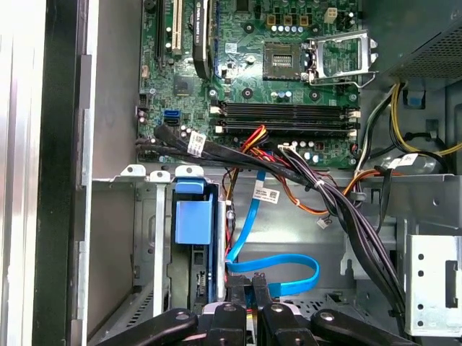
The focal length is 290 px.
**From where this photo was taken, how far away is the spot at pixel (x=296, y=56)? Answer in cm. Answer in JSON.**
{"value_cm": 31.8}

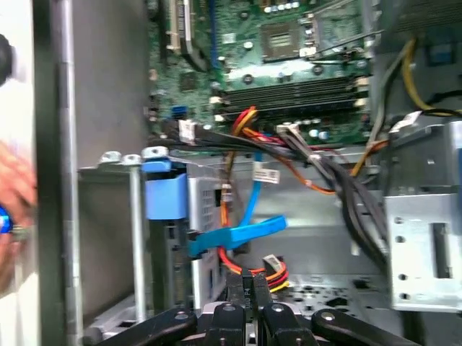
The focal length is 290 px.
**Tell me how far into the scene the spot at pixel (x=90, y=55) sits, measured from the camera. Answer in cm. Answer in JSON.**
{"value_cm": 24.7}

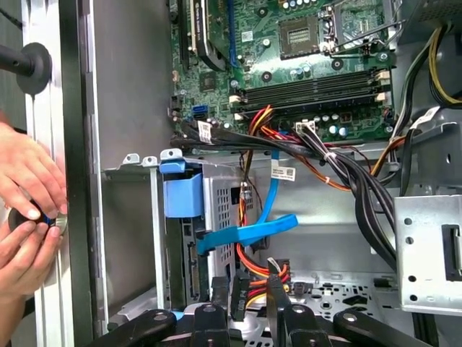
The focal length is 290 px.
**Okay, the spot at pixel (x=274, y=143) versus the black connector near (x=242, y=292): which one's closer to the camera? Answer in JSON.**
{"value": "black connector near (x=242, y=292)"}

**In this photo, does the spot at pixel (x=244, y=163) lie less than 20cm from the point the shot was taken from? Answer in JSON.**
{"value": false}

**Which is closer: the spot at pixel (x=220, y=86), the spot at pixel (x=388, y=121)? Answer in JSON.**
{"value": "spot at pixel (x=388, y=121)"}

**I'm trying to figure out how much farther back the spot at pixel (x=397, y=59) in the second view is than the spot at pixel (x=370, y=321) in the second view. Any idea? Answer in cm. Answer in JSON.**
{"value_cm": 7.3}

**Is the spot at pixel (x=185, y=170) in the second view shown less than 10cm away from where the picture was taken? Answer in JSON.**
{"value": false}

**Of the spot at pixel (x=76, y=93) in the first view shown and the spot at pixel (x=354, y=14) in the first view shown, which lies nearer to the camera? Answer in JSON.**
{"value": "spot at pixel (x=76, y=93) in the first view shown"}

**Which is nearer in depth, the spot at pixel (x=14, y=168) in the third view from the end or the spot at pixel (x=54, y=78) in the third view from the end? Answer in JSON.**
{"value": "spot at pixel (x=54, y=78) in the third view from the end"}

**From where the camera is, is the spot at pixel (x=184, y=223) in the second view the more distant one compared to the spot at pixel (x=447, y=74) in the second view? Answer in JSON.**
{"value": false}

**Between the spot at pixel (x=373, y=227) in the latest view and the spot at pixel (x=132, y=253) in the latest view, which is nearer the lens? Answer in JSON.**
{"value": "spot at pixel (x=373, y=227) in the latest view"}

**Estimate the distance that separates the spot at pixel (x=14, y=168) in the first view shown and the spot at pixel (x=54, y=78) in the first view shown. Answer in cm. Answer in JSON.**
{"value_cm": 23.5}

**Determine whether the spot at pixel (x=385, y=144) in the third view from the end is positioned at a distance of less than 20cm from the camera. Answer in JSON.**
{"value": false}

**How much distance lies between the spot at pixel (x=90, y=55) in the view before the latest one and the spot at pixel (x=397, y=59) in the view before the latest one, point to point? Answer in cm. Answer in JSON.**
{"value_cm": 28.8}

